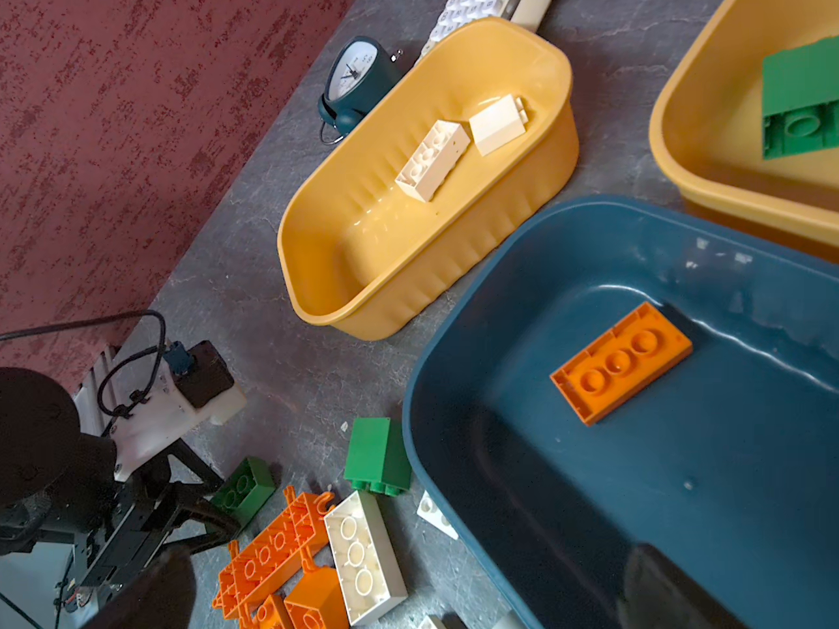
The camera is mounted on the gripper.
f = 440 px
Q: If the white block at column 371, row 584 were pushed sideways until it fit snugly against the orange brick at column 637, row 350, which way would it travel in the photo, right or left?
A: right
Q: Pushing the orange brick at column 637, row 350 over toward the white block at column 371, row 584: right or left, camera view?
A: left
